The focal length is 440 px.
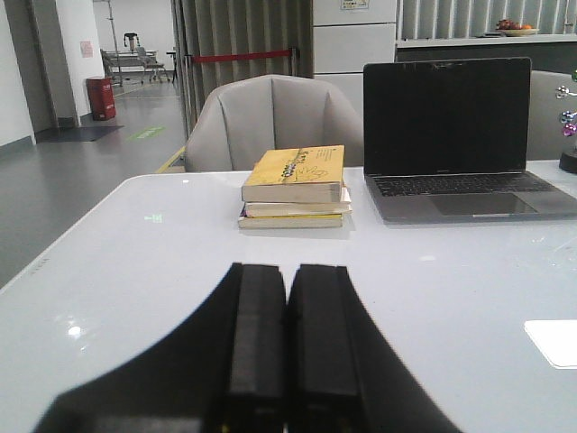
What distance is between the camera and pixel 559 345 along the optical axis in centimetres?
39.1

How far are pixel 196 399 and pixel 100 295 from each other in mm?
489

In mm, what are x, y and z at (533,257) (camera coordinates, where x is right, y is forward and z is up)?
(295, 539, -74)

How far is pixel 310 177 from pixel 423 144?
285 mm

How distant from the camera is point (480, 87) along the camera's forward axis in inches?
31.62

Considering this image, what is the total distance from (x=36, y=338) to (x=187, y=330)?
0.432 meters

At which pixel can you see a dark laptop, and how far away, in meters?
(455,136), 0.821 meters

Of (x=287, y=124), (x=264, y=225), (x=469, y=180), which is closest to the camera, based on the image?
(x=264, y=225)

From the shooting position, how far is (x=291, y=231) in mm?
640

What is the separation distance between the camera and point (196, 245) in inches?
24.08

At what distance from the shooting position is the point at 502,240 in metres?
0.585

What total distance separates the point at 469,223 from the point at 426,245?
101 millimetres

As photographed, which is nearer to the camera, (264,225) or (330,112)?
(264,225)

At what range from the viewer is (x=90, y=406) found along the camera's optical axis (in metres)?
0.060

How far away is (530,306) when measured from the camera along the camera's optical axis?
0.447m

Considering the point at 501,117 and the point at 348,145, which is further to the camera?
the point at 348,145

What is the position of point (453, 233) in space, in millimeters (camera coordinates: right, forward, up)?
(227, 612, -51)

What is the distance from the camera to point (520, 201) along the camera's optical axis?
68.4 centimetres
